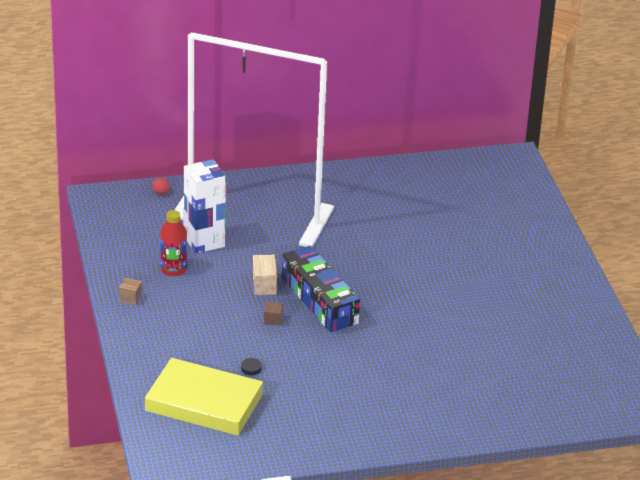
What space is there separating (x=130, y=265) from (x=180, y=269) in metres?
0.116

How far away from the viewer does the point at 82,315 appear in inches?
206.46

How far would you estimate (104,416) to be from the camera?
214.56 inches

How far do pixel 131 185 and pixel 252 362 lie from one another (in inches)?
27.56

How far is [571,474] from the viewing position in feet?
17.964

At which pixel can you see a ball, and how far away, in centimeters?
(161, 186), 486.3 centimeters

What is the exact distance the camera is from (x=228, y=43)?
459.6 cm

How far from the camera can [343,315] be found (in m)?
4.500

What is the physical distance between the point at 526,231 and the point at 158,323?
885mm

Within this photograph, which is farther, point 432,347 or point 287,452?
point 432,347

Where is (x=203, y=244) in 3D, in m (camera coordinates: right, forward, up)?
(-0.255, 4.709, -0.010)

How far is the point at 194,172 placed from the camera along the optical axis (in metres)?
4.634

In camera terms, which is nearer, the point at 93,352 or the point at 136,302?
the point at 136,302

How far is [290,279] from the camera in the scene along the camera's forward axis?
4.615m

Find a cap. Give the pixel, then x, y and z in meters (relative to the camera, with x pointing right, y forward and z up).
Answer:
[251, 366], at (-0.140, 4.392, -0.258)

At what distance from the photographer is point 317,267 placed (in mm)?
4580

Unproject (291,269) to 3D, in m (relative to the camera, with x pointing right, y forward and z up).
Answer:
(-0.061, 4.596, -0.063)

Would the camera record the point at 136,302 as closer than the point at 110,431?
Yes

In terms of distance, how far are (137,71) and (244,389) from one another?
0.926 m
